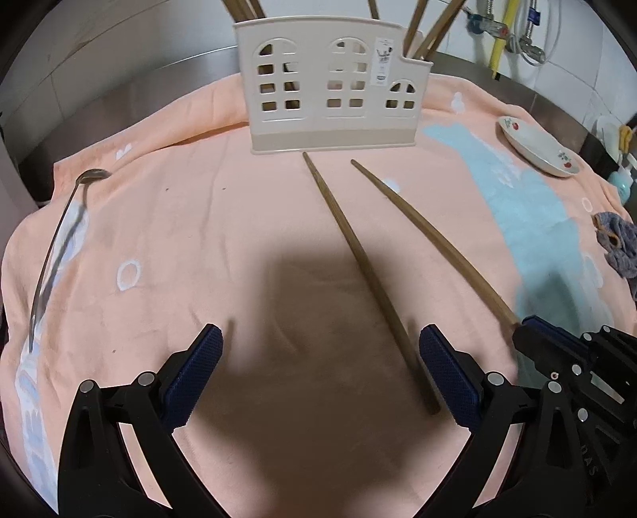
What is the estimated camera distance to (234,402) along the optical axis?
10.4 centimetres

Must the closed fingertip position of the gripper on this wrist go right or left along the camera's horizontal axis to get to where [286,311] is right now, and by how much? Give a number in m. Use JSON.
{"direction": "left", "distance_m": 0.019}

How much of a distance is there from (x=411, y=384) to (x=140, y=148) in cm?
37.4

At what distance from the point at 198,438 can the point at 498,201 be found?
31.5 cm

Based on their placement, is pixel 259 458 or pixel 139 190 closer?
pixel 259 458

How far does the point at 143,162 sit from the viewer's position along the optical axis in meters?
0.228

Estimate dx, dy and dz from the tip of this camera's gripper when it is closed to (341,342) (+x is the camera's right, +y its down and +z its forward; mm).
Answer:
(11, 10, -5)

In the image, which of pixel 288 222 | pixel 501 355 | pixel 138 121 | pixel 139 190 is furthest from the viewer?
pixel 138 121

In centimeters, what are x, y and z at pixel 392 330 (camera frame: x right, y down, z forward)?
(4.0, 4.1, 12.9)

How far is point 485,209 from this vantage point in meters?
0.194

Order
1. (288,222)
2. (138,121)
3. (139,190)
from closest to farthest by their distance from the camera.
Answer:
1. (288,222)
2. (139,190)
3. (138,121)

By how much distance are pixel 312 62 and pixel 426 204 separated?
160 millimetres

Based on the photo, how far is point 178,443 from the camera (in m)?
0.086

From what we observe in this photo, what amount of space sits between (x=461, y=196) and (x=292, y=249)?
6.61 inches

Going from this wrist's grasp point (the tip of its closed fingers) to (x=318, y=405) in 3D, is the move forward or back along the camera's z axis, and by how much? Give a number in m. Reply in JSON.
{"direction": "back", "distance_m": 0.025}

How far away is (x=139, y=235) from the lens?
0.168 meters

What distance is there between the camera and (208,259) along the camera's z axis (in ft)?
0.510

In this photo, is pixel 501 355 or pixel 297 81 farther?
pixel 297 81

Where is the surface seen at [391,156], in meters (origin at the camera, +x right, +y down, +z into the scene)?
(0.074, -0.107, 0.237)

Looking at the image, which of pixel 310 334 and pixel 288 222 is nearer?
pixel 310 334

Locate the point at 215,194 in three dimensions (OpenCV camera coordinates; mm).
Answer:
(-91, -55, 196)

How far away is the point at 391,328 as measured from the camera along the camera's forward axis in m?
0.130

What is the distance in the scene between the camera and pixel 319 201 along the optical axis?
0.190 m

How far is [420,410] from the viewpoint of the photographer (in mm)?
102

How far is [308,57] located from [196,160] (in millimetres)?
160

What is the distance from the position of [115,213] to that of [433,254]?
11.71 inches

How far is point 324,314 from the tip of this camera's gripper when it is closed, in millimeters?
6
